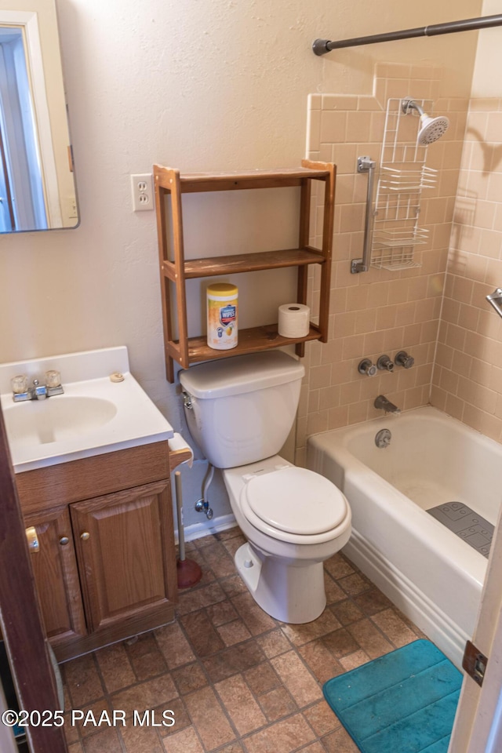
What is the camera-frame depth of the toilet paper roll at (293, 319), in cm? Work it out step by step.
Edges: (293, 303), (293, 339)
Actual span parallel to the image plane ≈ 12.8 cm
Span in pixels = 339 − 303 = 36 px
Focal length ≈ 600 px
Depth = focal length × actual span ÷ span in pixels = 600 × 12.8 ÷ 36 = 213.3 cm
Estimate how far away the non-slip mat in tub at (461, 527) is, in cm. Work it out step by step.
Edges: (427, 509), (488, 556)
Actual span parallel to the image plane ≈ 31.6 cm
Span in pixels = √((488 − 427)² + (556 − 509)²) = 77 px
Depth = focal length × actual span ÷ span in pixels = 600 × 31.6 ÷ 77 = 246.2 cm
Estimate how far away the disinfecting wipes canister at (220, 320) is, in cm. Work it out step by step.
Edges: (222, 282), (222, 350)
Actual span parallel to the image plane ≈ 22.6 cm
Span in pixels = 350 − 282 = 68 px
Depth = focal length × actual span ÷ span in pixels = 600 × 22.6 ÷ 68 = 199.4 cm
